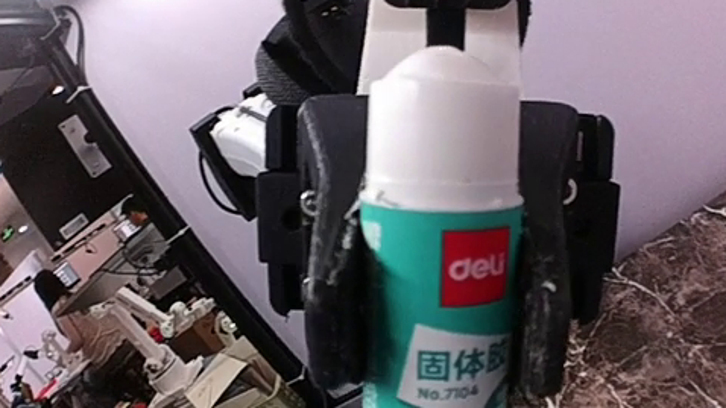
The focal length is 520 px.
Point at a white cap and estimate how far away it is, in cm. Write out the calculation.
Position in the image: (444, 119)
Opposite edges: (368, 128), (518, 128)
Size in the image = 518 − 368 = 150 px
Actual size ≈ 2.0 cm
Distance from the camera = focal length × actual size ÷ size in the image = 520 × 2.0 ÷ 150 = 6.9 cm
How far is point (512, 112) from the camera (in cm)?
6.9
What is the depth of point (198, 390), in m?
0.81
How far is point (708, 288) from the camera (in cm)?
52.5
